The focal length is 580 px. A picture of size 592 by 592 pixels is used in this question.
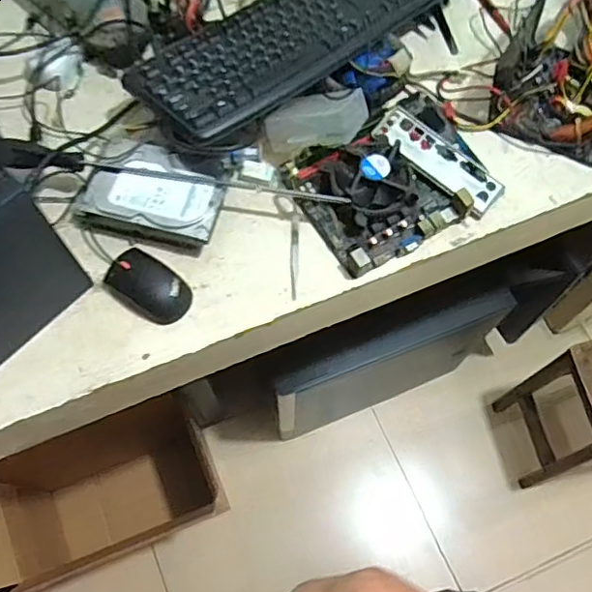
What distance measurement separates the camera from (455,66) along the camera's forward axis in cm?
74.8

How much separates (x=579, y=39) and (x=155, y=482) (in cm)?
113.8

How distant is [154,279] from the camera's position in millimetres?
622

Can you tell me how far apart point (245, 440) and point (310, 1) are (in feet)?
3.106

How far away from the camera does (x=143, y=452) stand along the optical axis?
4.180 feet

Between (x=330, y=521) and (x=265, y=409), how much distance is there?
0.315 metres

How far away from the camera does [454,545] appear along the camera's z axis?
1.271 metres

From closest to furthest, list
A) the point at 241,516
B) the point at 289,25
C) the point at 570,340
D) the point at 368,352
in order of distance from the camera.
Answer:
the point at 289,25 < the point at 368,352 < the point at 241,516 < the point at 570,340

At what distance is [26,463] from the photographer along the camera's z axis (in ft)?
3.824

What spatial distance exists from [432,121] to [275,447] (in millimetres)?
886

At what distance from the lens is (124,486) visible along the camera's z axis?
50.18 inches

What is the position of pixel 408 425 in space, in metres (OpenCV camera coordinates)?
(0.275, 0.317, 1.379)

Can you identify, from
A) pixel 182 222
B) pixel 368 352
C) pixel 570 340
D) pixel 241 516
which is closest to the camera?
pixel 182 222

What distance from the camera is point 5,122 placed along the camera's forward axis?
0.708 meters

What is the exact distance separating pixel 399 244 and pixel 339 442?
2.763ft

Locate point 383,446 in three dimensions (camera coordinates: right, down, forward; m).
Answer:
(0.214, 0.369, 1.377)

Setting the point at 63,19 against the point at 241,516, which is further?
the point at 241,516

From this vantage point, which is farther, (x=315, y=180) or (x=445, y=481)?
(x=445, y=481)

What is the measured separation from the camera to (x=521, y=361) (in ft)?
4.809

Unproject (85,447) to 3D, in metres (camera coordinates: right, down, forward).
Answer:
(-0.457, 0.330, 1.225)

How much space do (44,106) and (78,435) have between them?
744 millimetres

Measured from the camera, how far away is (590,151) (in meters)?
0.696

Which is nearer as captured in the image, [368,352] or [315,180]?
[315,180]
